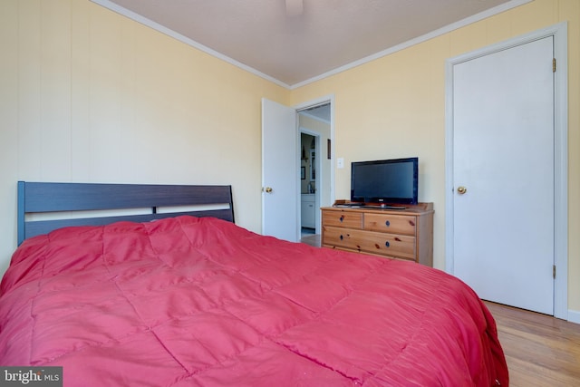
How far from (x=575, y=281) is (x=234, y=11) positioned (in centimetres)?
347

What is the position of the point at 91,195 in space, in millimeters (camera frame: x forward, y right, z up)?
(1892, -1532, -14)

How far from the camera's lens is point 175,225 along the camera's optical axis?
6.00 ft

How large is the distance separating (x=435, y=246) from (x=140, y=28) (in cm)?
345

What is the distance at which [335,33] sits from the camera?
7.93 feet

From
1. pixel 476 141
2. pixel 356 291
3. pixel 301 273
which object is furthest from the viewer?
pixel 476 141

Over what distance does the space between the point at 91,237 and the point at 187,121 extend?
144cm

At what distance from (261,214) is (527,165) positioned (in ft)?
8.85

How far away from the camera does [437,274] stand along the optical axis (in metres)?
1.15

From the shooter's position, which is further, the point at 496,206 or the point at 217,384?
the point at 496,206

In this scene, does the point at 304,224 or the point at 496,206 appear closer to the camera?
the point at 496,206

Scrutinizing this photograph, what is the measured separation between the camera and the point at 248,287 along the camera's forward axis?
40.6 inches

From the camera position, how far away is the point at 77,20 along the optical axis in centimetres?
189

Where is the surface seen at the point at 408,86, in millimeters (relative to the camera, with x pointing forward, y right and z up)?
(2604, 1254, 1134)

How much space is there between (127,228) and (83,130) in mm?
919

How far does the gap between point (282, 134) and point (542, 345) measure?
3061 mm

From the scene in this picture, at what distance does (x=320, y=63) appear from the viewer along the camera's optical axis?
9.96 feet

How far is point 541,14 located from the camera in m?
1.94

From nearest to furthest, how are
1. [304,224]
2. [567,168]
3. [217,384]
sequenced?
[217,384] → [567,168] → [304,224]

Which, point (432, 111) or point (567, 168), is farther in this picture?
point (432, 111)

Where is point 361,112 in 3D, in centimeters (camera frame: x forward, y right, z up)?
(297, 86, 98)

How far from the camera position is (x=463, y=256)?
2.30 m

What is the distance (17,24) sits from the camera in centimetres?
167
